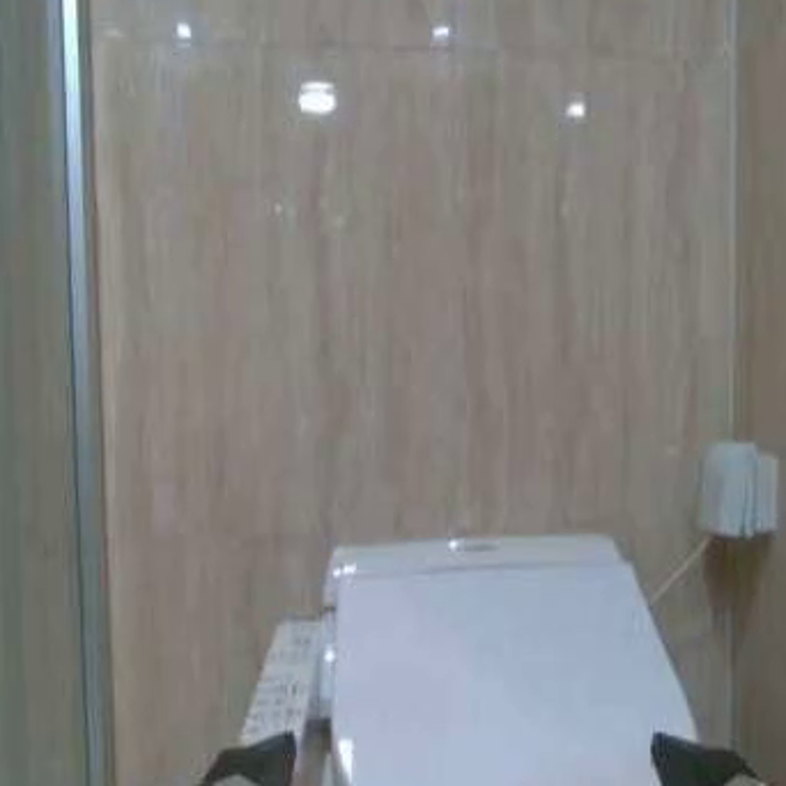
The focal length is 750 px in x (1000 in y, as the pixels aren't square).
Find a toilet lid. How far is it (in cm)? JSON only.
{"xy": [504, 697], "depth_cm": 78.9}
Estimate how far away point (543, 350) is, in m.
1.318
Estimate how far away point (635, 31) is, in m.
1.319
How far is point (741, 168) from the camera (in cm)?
131.9
